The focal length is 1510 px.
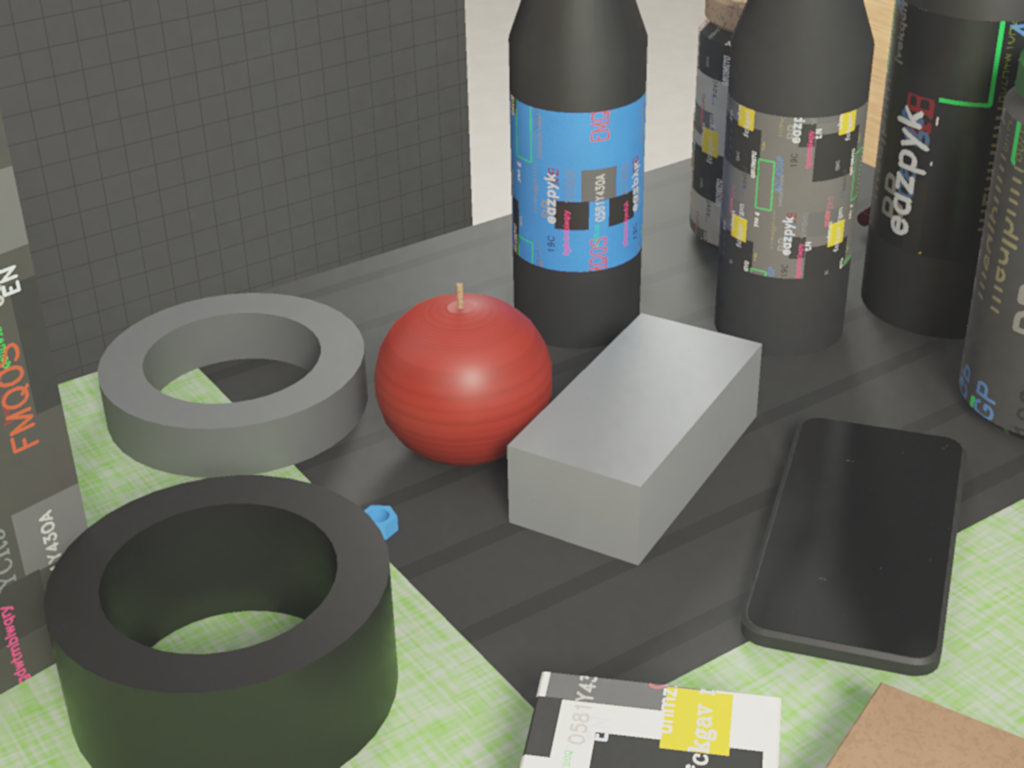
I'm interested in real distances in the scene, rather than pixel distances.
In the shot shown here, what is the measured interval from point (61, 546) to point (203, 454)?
0.110 metres

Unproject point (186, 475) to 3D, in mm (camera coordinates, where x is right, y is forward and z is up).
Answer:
(-133, 615, -37)

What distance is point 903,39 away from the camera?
2.130 ft

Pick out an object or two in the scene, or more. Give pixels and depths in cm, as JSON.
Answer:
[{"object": "block", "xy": [633, 437], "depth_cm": 56.9}]

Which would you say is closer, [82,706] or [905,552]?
[82,706]

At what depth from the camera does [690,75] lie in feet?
11.792

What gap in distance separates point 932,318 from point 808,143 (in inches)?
4.60

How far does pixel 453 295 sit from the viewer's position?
0.606m

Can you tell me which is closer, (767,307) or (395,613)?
(395,613)

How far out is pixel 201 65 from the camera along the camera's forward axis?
104.9 cm

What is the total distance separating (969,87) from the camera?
2.082 ft

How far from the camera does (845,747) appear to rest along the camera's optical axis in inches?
17.88

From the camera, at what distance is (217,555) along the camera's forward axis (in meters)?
0.529

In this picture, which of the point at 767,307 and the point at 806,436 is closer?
the point at 806,436

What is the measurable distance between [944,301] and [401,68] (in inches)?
22.60

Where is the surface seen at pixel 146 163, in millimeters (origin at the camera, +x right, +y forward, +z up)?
(-256, 1057, 154)

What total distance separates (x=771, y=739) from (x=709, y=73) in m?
0.381

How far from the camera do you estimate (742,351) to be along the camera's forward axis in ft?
2.037
